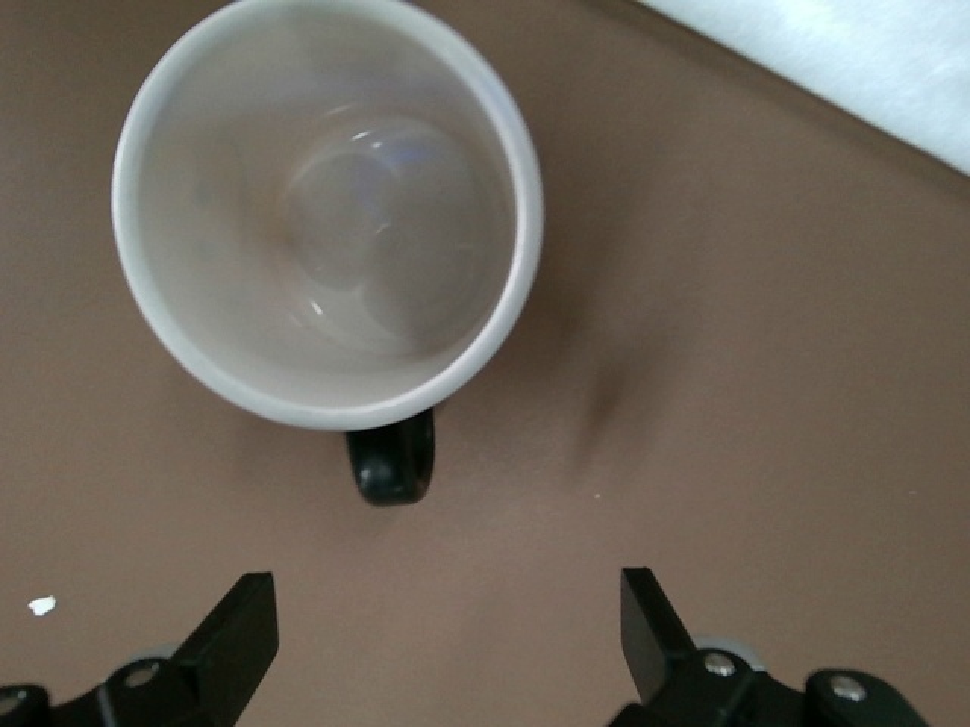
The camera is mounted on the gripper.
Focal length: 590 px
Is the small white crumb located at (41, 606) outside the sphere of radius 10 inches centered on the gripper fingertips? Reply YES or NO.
NO

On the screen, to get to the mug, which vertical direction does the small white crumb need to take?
up

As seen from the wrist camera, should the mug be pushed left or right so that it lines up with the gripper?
right

